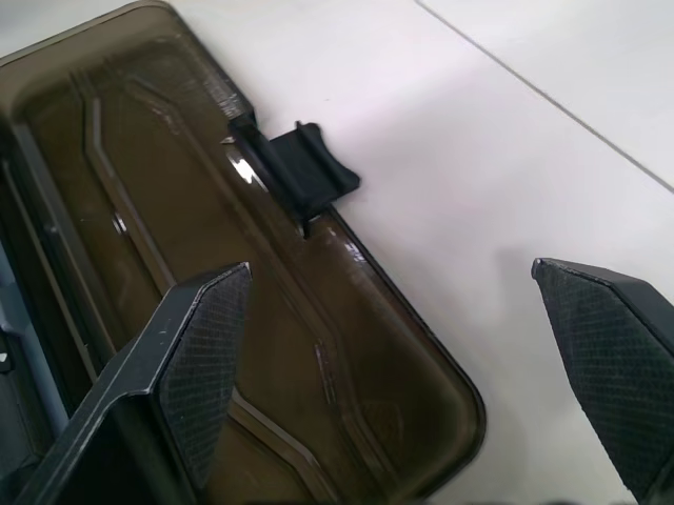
Seen from the camera, the surface at [516, 238] lies at a depth of 13.7 centimetres.
From the lens, the surface at [466, 436] is about 10.7 centimetres away.
Taking depth into account, the surface at [382, 451] and the surface at [476, 347] are 3.9 centimetres apart.
The camera sees the surface at [90, 275] at a depth of 13.8 centimetres.
Relative to the camera, the surface at [658, 398] sits at a depth of 6.4 centimetres.
The distance between the camera and the surface at [382, 451] comes out to 11.1 centimetres.
In terms of distance to the camera, between the surface at [476, 347] and the surface at [126, 63] the larger belongs to the surface at [126, 63].
